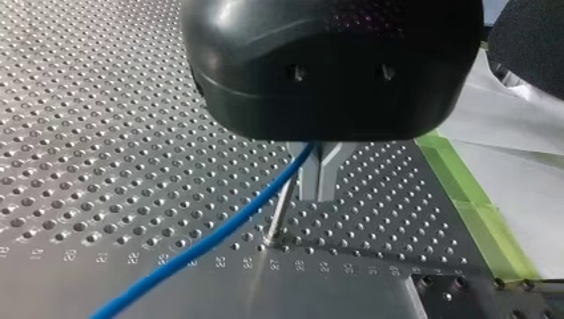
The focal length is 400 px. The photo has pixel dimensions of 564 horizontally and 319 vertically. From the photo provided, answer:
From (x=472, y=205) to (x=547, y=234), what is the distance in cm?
7.9

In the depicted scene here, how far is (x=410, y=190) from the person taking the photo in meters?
0.413

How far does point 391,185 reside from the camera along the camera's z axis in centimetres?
41.2

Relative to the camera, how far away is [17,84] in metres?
0.395

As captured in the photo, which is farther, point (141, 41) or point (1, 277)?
point (141, 41)

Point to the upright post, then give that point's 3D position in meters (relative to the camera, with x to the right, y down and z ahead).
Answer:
[282,209], at (-0.003, 0.027, 0.296)

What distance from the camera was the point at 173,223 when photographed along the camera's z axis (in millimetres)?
310

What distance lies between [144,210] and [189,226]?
0.038 metres

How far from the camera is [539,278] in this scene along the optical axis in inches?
14.13

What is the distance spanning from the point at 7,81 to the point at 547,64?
84.5 centimetres

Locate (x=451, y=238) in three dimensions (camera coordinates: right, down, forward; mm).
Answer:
(151, 61, 371)

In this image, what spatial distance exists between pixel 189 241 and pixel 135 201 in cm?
5.8

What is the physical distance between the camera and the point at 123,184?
1.080 ft

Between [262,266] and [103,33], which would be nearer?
[262,266]

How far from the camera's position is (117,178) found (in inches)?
13.07

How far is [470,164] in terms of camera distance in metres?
0.481

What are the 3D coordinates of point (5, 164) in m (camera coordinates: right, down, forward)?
(-0.219, -0.006, 0.316)

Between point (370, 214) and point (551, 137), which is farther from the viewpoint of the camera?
point (551, 137)
